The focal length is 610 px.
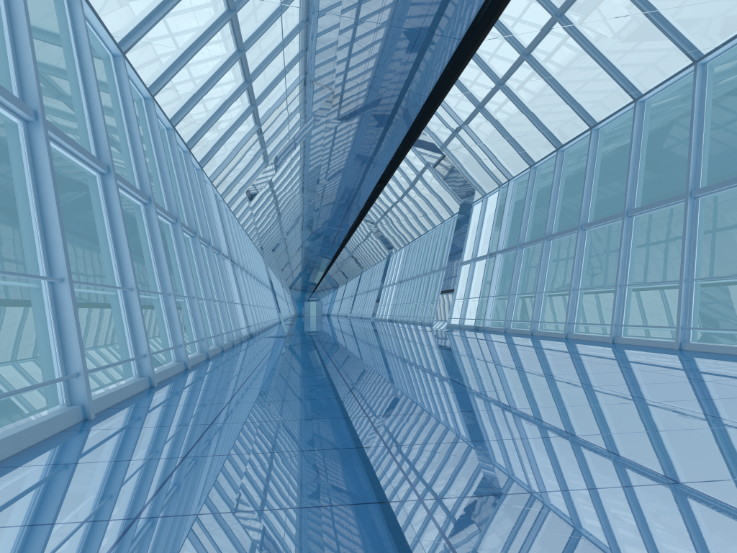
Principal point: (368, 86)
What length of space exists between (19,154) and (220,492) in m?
31.0

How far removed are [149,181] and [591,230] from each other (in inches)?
1191

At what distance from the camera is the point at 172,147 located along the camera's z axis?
12964mm

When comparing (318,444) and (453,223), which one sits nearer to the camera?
(318,444)

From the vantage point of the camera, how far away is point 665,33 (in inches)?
332

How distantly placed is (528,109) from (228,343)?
314 inches

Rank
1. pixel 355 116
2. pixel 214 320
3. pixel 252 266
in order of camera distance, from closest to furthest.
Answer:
1. pixel 355 116
2. pixel 214 320
3. pixel 252 266

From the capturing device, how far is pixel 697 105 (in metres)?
10.1

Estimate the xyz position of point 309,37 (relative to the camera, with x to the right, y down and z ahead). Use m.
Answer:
(-0.75, -0.62, 7.68)

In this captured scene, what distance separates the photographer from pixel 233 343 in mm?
13596

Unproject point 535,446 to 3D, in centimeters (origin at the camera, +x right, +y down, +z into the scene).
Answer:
(83, 178, 302)

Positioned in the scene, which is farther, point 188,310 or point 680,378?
point 188,310

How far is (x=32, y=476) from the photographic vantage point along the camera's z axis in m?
2.74

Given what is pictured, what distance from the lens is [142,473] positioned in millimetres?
2736

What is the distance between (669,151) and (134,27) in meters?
37.2

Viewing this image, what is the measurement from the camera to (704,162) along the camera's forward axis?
37957 millimetres

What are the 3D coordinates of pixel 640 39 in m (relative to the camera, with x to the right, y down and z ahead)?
(3.76, -0.65, 8.43)

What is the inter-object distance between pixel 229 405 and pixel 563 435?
262cm

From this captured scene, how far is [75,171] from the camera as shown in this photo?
26106mm

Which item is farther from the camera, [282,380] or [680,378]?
[282,380]

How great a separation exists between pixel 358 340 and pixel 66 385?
10590 mm

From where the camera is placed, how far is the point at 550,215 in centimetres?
1536

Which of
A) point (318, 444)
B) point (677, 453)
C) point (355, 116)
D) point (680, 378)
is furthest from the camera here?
point (355, 116)
